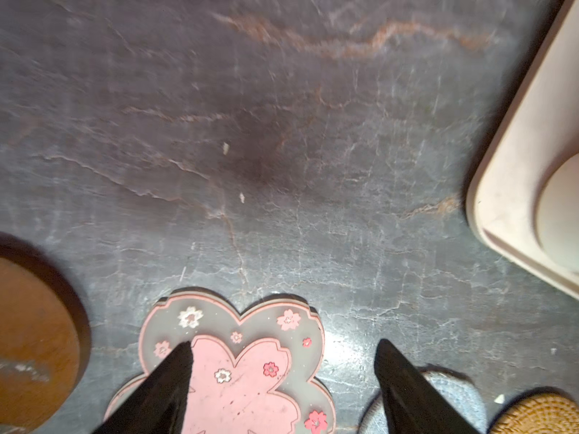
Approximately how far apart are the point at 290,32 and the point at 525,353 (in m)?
0.292

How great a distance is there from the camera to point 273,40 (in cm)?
14.0

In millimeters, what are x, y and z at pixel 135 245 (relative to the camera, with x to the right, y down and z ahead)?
(-92, 16, 144)

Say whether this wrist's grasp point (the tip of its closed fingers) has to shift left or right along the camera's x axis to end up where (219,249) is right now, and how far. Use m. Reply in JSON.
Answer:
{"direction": "left", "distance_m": 0.041}

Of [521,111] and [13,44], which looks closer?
[13,44]

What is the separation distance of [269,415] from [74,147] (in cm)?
20.3

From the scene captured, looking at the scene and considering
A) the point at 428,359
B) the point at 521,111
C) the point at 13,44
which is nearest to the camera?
the point at 13,44

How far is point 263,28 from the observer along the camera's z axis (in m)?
0.138

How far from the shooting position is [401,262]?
0.577 ft

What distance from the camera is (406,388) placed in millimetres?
73

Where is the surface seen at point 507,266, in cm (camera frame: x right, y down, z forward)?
(16.7, 3.5, 19.2)

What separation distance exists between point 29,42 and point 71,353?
157 millimetres

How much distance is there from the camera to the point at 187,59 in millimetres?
134

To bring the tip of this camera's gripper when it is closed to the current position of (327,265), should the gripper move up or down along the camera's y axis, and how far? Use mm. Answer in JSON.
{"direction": "up", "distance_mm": 20}

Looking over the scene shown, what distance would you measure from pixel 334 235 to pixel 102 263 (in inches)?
5.64

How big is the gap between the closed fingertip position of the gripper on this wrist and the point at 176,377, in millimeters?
37

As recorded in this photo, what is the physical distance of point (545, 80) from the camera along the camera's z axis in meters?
0.169

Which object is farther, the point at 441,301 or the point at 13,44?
the point at 441,301

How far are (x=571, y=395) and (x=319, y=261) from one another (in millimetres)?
267

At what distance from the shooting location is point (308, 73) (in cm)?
14.6

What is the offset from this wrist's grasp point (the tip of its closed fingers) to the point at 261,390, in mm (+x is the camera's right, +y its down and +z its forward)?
(-16, 63, 76)

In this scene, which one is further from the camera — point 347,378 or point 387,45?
point 347,378

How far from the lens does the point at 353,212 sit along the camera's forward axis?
16.4 centimetres

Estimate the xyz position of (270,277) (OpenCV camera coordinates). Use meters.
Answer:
(-0.013, 0.037, 0.161)

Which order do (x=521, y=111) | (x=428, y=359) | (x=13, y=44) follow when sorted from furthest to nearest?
(x=428, y=359), (x=521, y=111), (x=13, y=44)

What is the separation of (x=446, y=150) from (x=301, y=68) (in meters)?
0.110

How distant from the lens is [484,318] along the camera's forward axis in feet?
0.642
